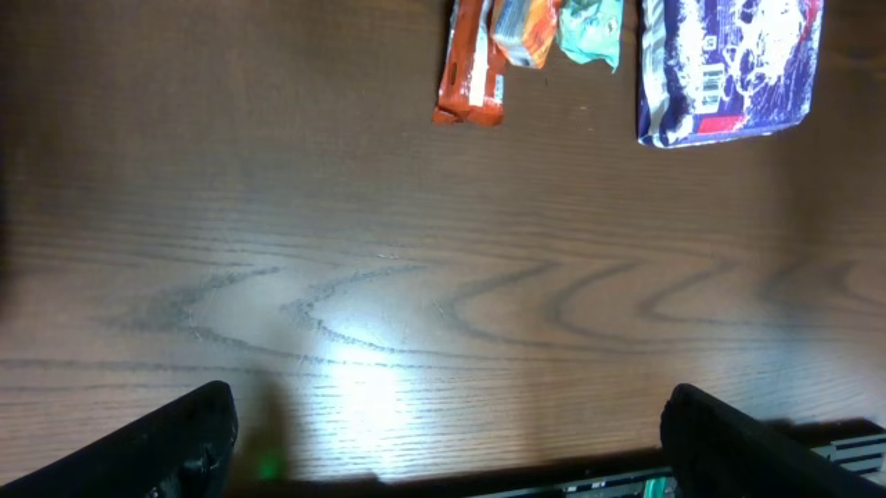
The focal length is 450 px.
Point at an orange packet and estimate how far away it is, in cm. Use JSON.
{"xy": [472, 83], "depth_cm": 30.7}
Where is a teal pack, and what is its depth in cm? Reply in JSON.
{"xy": [589, 29], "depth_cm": 29.9}
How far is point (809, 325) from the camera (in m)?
0.476
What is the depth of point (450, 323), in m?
0.375
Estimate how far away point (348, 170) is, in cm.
32.6
